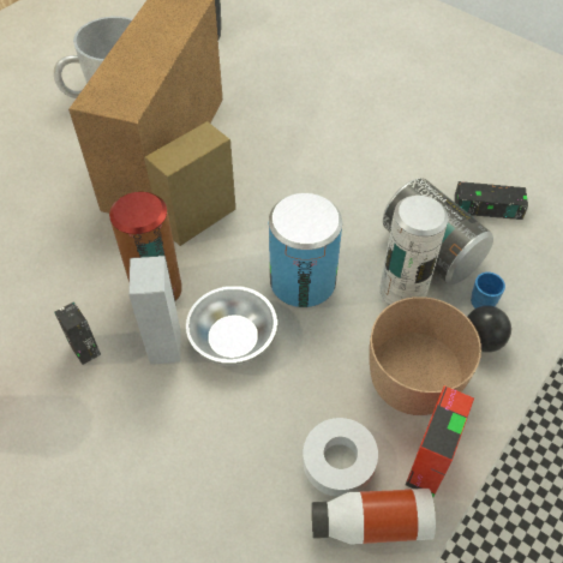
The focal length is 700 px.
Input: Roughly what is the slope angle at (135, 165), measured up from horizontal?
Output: Approximately 90 deg
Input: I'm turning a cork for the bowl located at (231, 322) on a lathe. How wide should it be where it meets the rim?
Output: Approximately 8.6 centimeters
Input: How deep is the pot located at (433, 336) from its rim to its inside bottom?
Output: Approximately 5.7 centimeters
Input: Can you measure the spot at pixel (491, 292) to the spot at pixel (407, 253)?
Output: Approximately 14.7 centimeters
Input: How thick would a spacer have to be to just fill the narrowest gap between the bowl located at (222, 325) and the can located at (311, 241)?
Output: Approximately 2.1 centimeters
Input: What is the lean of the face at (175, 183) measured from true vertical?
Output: Approximately 0 deg
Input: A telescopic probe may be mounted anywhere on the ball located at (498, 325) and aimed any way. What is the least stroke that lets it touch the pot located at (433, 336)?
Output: Approximately 1.0 centimeters
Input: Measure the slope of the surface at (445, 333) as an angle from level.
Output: Approximately 82 deg
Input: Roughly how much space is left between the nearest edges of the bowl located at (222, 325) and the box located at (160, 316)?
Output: Approximately 0.9 centimeters
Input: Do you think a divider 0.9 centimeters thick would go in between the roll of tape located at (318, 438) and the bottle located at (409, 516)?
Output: No
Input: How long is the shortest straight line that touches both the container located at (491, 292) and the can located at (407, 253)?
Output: Approximately 4.8 centimeters
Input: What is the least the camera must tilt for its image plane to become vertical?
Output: Approximately 54 deg
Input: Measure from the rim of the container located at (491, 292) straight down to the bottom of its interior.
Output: Approximately 3.0 centimeters
